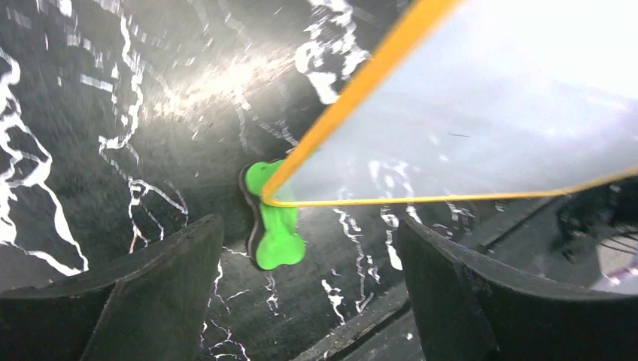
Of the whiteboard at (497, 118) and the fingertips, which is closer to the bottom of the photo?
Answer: The fingertips.
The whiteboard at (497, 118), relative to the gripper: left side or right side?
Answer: Right.
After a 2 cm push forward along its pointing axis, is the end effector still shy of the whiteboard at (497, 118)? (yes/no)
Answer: Yes.
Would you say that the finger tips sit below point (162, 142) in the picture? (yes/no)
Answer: Yes.
